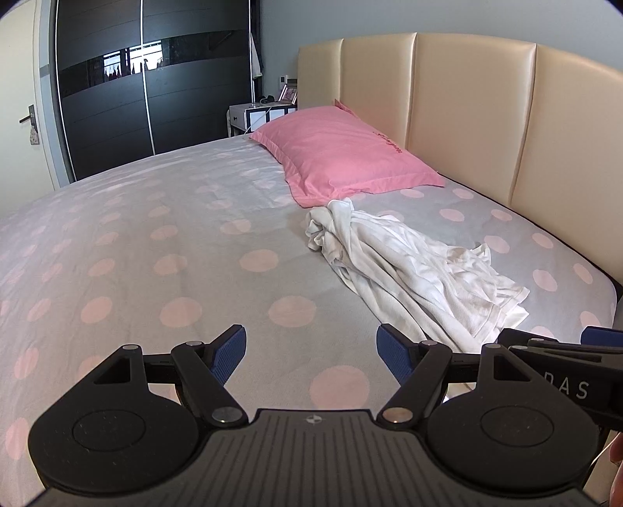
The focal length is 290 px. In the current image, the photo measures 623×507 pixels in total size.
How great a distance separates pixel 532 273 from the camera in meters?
0.397

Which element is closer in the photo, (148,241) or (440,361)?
(440,361)

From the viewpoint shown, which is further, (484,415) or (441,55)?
(441,55)

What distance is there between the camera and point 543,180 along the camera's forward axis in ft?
1.502

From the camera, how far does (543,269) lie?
406mm

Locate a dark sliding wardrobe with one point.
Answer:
[148, 86]

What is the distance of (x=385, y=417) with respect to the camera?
60 mm

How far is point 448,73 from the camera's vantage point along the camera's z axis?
55.5cm

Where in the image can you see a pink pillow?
(343, 156)

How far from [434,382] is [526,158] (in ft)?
2.097

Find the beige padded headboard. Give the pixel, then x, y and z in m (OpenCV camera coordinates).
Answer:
[467,113], at (0.372, -0.355, 0.562)

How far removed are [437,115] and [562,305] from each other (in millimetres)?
552

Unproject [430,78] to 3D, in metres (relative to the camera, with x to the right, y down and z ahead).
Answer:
(0.309, -0.479, 0.608)

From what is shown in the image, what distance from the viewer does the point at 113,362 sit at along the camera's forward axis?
0.075 m

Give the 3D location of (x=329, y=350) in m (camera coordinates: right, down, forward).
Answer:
(0.020, 0.105, 0.335)

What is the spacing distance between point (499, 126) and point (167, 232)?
0.766 meters

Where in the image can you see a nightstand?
[257,115]

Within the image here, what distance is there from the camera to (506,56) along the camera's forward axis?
39.6 centimetres

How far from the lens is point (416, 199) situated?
1.946 feet

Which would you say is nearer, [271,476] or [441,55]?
[271,476]

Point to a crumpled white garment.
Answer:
(413, 269)

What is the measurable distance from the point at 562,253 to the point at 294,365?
0.569 meters
